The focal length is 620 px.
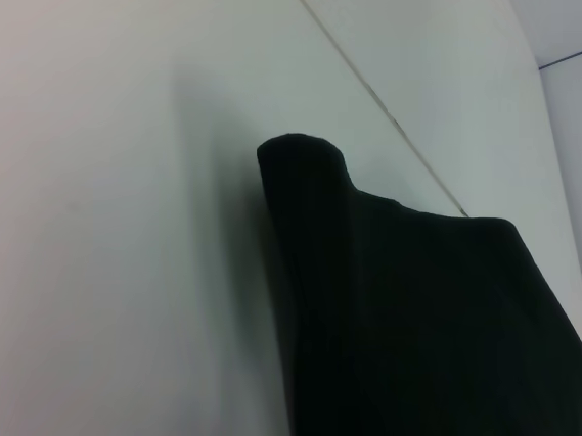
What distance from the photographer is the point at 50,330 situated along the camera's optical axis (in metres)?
0.134

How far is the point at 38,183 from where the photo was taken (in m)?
0.143

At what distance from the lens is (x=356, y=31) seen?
1.158ft

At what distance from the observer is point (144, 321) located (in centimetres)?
15.8

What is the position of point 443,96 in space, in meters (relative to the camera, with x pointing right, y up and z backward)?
(0.114, 0.091, -0.474)

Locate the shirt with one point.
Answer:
(422, 329)

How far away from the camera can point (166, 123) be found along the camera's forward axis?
7.40 inches

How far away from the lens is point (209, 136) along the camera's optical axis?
20.5 centimetres

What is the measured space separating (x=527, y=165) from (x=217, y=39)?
54.5 cm

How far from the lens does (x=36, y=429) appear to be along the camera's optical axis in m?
0.126

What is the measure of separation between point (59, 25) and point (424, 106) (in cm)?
30.5

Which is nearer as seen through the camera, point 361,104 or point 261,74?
point 261,74

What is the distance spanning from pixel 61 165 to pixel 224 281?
0.062m

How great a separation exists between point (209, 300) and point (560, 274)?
1.948 feet

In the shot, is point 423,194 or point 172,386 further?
point 423,194

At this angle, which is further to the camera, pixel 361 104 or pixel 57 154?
pixel 361 104

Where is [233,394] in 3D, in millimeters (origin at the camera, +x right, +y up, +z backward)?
(-16, -51, -179)

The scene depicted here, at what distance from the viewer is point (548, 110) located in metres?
0.954
